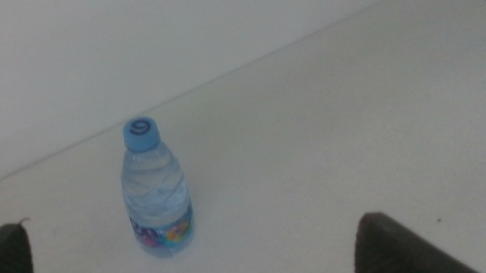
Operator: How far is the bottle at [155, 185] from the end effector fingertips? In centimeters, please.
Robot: 36.2 centimeters
